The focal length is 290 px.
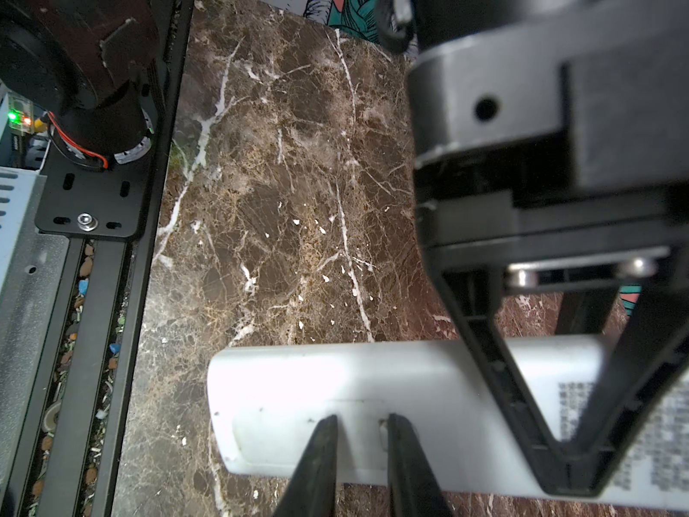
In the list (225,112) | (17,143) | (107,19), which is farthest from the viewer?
(225,112)

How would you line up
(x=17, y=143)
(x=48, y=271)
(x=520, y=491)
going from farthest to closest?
(x=17, y=143) → (x=48, y=271) → (x=520, y=491)

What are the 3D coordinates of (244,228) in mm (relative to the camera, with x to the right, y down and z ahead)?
(-105, -29, 313)

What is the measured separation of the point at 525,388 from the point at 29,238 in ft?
1.17

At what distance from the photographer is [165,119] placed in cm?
32.6

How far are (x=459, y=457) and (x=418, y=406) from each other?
0.066 ft

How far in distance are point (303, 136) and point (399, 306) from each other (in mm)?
235

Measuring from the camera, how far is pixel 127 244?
0.28 metres

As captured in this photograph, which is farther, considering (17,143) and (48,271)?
(17,143)

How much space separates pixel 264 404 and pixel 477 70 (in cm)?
11.1

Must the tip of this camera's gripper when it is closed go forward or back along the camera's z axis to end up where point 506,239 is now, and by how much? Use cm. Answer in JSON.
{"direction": "back", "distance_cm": 3.6}

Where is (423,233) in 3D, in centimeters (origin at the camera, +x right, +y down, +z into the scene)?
(1.8, -0.5, 6.4)

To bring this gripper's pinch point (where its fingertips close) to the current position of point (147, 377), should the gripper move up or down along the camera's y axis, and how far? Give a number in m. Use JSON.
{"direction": "down", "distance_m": 0.039}

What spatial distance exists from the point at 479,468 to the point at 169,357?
0.26m

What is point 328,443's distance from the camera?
7.5 centimetres

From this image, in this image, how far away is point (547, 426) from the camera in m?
0.08

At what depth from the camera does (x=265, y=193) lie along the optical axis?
1.097 feet

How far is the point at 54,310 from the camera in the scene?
0.796ft

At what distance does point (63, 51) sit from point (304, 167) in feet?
0.71

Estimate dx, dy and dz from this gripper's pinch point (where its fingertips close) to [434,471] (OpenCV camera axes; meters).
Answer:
(0.026, 0.013, 0.001)

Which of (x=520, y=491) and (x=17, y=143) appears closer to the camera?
(x=520, y=491)

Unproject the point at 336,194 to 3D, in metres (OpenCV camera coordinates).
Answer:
(-0.008, -0.074, 0.366)

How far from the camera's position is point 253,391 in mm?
109

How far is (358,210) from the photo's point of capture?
369 millimetres

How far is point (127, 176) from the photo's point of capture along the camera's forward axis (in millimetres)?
285

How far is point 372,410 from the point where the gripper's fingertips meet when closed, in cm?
0.8

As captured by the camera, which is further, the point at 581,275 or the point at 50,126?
the point at 50,126
